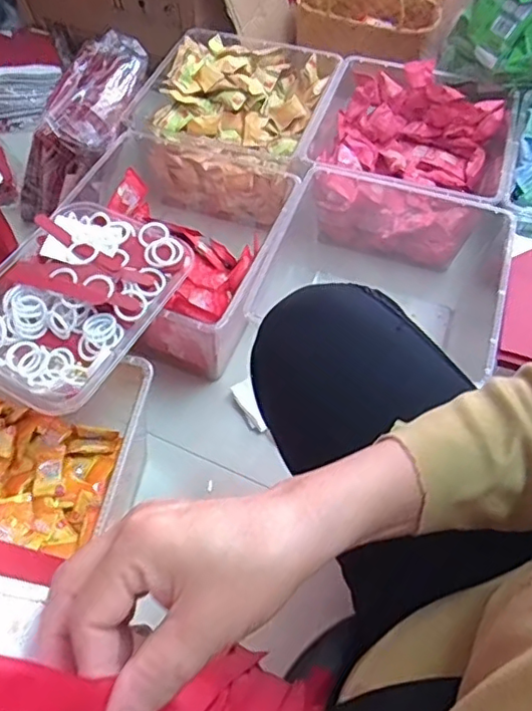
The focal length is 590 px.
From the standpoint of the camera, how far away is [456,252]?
1012mm

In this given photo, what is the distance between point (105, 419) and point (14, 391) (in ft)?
0.664

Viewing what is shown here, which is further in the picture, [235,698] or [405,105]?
[405,105]

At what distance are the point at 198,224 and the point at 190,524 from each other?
0.890 meters

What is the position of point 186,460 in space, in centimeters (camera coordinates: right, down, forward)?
(-11.3, 14.7, 84.2)

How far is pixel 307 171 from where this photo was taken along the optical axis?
2.867 feet

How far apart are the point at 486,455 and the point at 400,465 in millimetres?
49

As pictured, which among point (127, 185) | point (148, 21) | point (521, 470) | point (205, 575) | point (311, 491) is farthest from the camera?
point (148, 21)

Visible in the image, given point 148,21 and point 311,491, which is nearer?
point 311,491

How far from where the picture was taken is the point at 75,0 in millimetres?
1202

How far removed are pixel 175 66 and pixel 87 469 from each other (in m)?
0.696

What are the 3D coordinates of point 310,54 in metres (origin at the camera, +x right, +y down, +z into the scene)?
(0.080, -0.536, 1.021)

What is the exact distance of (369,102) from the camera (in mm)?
1012

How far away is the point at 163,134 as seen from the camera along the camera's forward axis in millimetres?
935

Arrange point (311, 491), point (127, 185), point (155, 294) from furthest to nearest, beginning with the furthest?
point (127, 185), point (155, 294), point (311, 491)

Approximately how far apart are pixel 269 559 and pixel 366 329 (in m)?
0.243

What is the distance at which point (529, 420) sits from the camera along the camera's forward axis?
12.60 inches

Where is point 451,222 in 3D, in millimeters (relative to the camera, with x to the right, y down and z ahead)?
(314, -226, 995)

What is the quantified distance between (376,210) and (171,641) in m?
0.819

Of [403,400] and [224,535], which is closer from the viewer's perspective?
[224,535]

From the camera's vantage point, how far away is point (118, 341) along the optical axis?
2.223 feet

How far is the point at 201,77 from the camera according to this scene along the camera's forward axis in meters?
0.995

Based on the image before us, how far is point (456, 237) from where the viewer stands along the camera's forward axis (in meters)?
1.007
